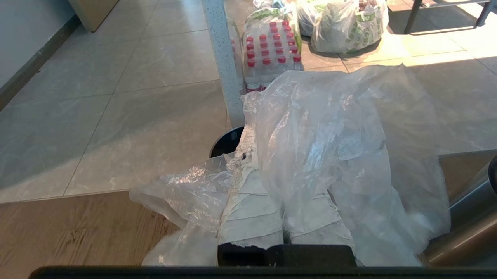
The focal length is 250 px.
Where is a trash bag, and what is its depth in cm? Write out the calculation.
Position in the image: (349, 21)
Endpoints: (304, 26), (386, 26)
Size in pixels = 386 − 304 = 82 px
Physical size ≈ 42.8 cm
Depth = focal length × physical size / size in pixels = 250 × 42.8 / 82 = 130.5 cm
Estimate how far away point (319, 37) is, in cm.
134.3
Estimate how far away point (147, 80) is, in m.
1.37
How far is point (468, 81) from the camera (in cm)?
112.6
